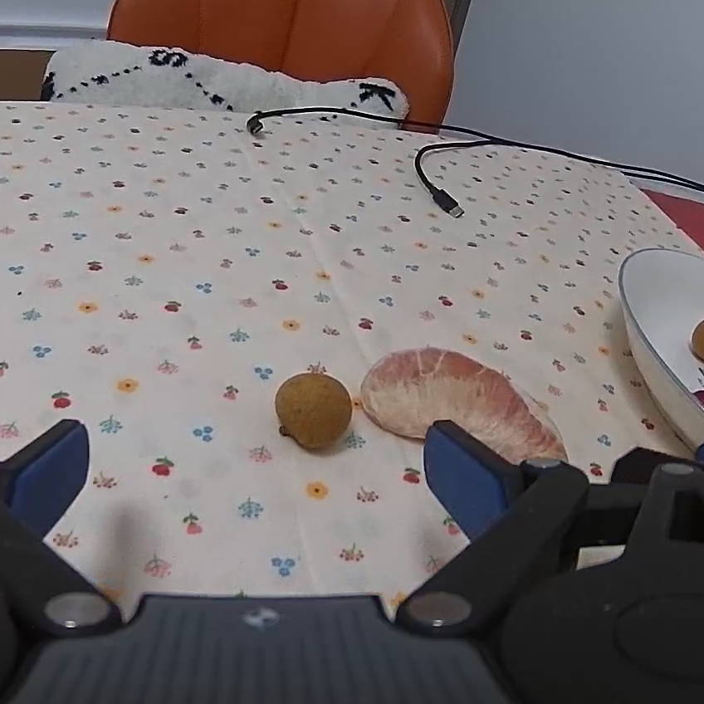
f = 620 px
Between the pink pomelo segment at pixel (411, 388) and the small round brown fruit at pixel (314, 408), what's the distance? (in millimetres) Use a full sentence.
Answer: In the real scene, the pink pomelo segment at pixel (411, 388) and the small round brown fruit at pixel (314, 408) are separated by 45 millimetres, point to point.
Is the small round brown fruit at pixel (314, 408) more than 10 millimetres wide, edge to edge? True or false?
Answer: true
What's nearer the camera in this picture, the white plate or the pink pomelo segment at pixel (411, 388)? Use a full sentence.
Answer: Looking at the white plate and the pink pomelo segment at pixel (411, 388), what sits nearer the lens is the pink pomelo segment.
